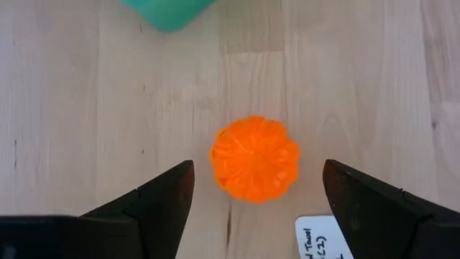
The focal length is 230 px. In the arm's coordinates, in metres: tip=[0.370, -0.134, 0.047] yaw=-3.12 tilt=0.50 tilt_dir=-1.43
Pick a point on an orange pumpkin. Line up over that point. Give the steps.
Orange pumpkin: at (254, 153)
Spot straight below the gripper: (252, 171)
Gap right in the picture ≈ 0.001 m
Gap up in the picture ≈ 0.010 m
Picture right, in the arm's axes = (cos(yaw), sin(yaw)) = (cos(-3.12), sin(-3.12)) = (-1.000, -0.022)
Picture up, in the arm's axes = (-sin(yaw), cos(yaw)) = (0.022, -1.000)
Move = gap right × picture right + gap up × picture up = 0.001 × (-1.000, -0.022) + 0.010 × (0.022, -1.000) = (-0.001, -0.010) m
Target = tip + move = (0.370, -0.134) + (-0.001, -0.010) = (0.369, -0.144) m
Distance to move = √((-0.001)² + (-0.010)²) = 0.010 m
Already lined up (within 0.02 m)? 0.010 < 0.02, so yes
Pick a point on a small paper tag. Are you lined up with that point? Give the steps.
Small paper tag: at (321, 242)
Spot straight below the gripper: (252, 171)
Gap right in the picture ≈ 0.040 m
Gap up in the picture ≈ -0.042 m
Picture right, in the arm's axes = (cos(yaw), sin(yaw)) = (cos(-3.12), sin(-3.12)) = (-1.000, -0.022)
Picture up, in the arm's axes = (-sin(yaw), cos(yaw)) = (0.022, -1.000)
Move = gap right × picture right + gap up × picture up = 0.040 × (-1.000, -0.022) + (-0.042) × (0.022, -1.000) = (-0.041, 0.041) m
Target = tip + move = (0.370, -0.134) + (-0.041, 0.041) = (0.329, -0.093) m
Distance to move = √((-0.041)² + 0.041²) = 0.058 m
Lined up (within 0.02 m)? 0.058 ≥ 0.02, so no
